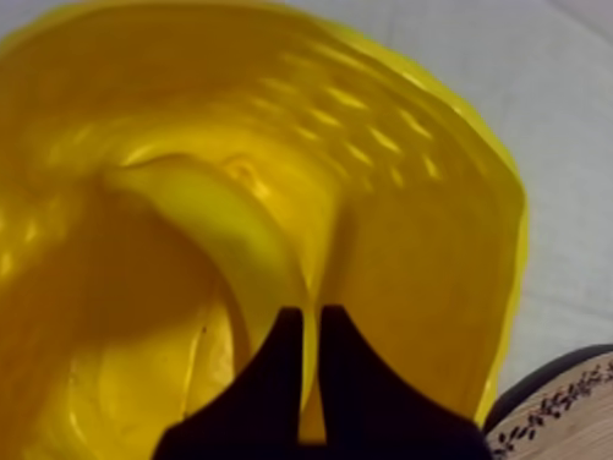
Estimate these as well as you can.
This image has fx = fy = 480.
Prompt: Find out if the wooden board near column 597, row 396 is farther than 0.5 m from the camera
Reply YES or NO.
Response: NO

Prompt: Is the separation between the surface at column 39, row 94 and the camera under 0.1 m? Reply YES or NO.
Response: NO

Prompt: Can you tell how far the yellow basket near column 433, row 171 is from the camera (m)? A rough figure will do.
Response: roughly 0.18 m

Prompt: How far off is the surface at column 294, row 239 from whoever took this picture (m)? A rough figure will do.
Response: roughly 0.24 m

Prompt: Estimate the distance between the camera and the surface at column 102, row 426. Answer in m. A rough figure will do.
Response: roughly 0.22 m

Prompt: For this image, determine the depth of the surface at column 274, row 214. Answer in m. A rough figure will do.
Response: roughly 0.24 m

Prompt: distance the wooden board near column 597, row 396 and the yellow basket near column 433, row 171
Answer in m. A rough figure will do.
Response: roughly 0.24 m

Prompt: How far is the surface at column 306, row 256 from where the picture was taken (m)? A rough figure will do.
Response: roughly 0.25 m

